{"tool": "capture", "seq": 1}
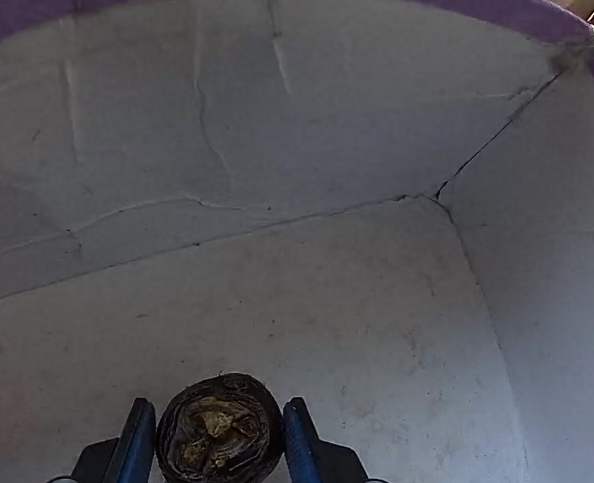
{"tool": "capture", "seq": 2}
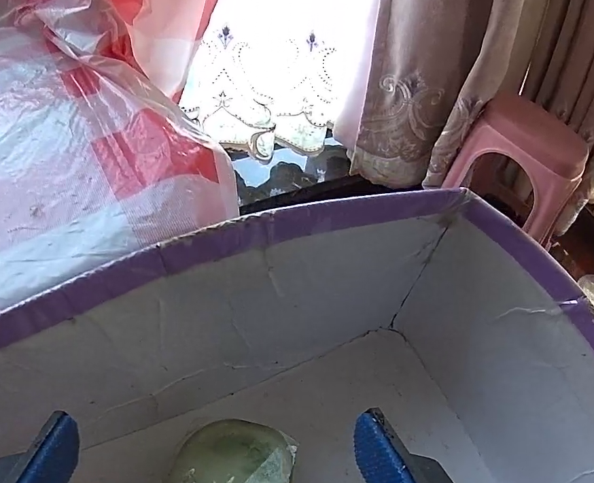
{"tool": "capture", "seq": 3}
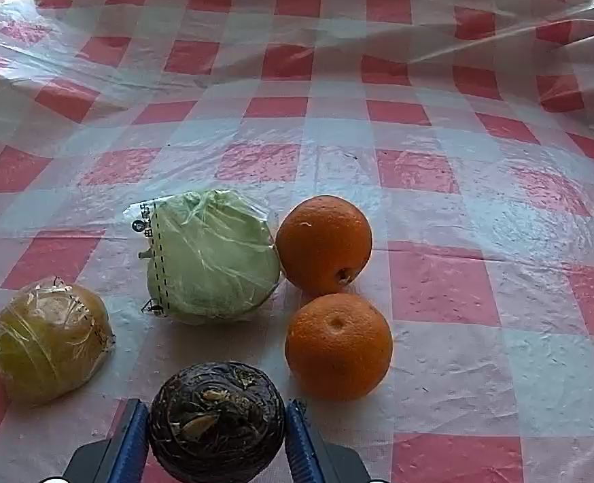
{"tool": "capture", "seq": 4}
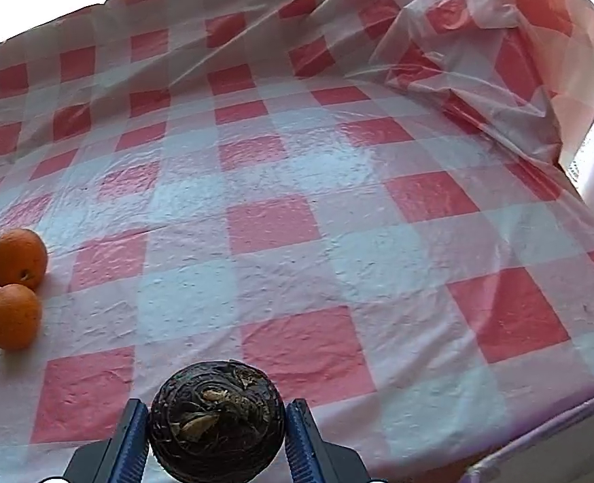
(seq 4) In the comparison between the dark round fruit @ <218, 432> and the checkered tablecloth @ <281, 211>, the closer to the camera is the dark round fruit.
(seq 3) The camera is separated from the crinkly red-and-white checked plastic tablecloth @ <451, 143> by 0.329 m.
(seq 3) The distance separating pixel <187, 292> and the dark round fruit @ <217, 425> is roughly 0.074 m.
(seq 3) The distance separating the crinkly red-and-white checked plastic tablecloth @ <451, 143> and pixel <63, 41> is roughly 0.458 m.
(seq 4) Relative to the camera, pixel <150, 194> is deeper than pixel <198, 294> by 0.099 m.
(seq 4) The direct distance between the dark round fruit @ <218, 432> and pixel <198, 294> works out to 0.137 m.
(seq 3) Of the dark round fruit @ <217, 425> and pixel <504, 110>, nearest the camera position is the dark round fruit @ <217, 425>.
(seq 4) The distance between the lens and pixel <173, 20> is 0.544 m.
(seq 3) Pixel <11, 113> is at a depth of 0.333 m.
